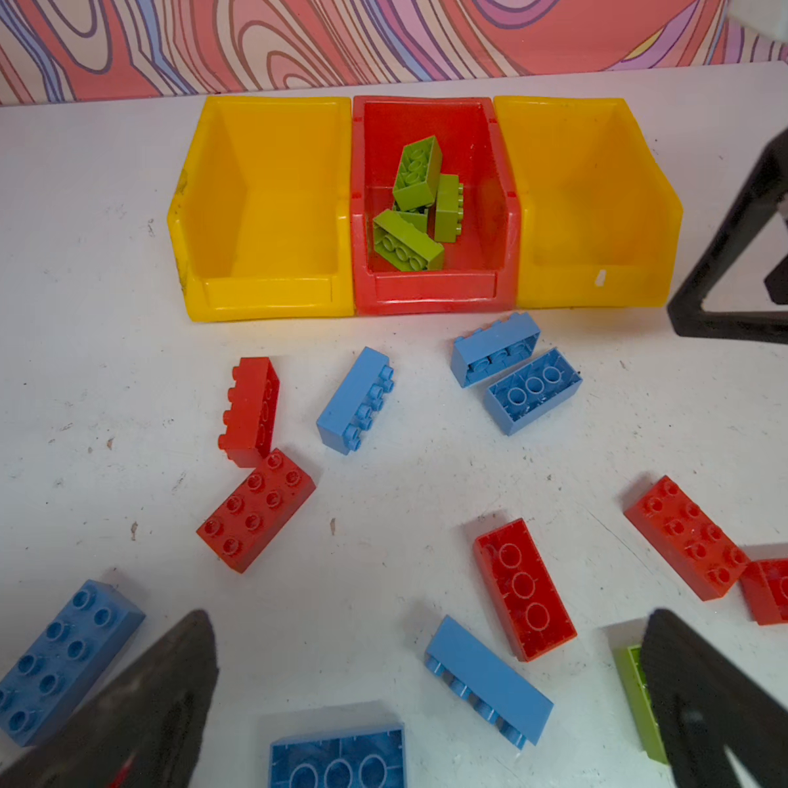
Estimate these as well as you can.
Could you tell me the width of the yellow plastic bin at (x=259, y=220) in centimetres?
12.1 centimeters

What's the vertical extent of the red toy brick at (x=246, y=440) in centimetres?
3.1 centimeters

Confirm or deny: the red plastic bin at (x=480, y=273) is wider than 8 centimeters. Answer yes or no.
yes

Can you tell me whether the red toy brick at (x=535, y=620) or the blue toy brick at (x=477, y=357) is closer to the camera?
the red toy brick

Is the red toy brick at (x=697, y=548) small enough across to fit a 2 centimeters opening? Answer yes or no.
no

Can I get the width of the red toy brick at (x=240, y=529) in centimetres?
3.5 centimeters

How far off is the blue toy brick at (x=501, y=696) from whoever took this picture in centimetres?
21.5 centimeters

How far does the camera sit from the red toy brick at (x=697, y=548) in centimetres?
26.6 centimeters

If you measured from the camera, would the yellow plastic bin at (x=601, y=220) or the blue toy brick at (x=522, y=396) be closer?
the blue toy brick

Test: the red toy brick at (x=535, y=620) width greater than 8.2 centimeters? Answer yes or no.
no

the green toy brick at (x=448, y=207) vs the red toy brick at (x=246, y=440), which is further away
the green toy brick

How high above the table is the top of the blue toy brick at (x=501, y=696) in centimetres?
3.2 centimeters

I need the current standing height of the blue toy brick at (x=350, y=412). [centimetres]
3.2 centimeters

